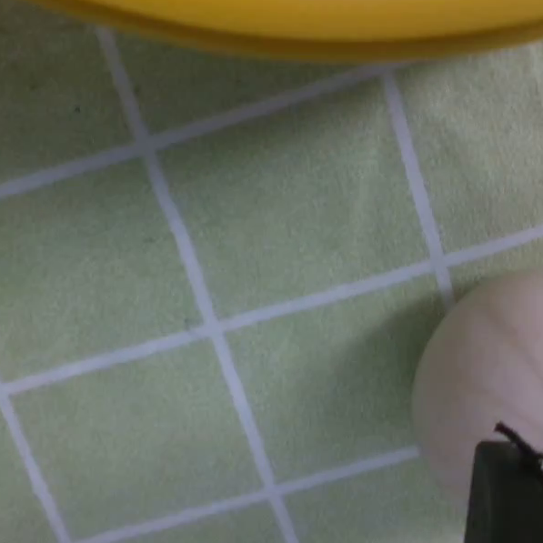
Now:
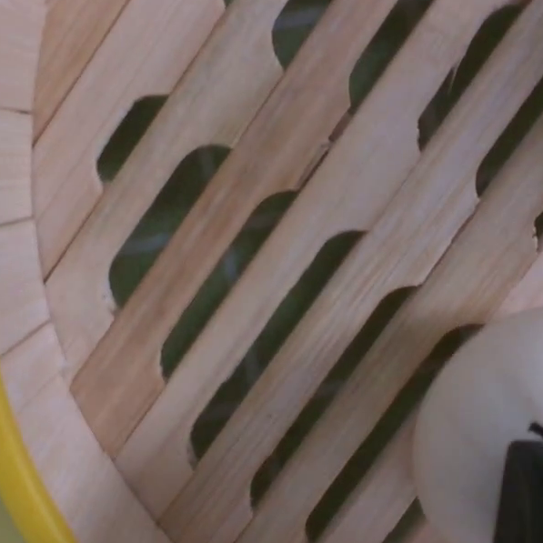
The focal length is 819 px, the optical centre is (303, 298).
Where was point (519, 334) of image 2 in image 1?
moved
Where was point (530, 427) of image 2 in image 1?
on the gripper
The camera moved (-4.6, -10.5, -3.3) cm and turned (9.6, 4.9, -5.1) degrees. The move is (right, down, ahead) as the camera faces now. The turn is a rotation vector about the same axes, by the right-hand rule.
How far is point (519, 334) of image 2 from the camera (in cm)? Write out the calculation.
In image 1: it moved, so can't triangulate
Depth ~ 12.9 cm
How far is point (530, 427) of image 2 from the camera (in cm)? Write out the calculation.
In image 1: it moves with the camera, so can't triangulate
Depth ~ 11.9 cm
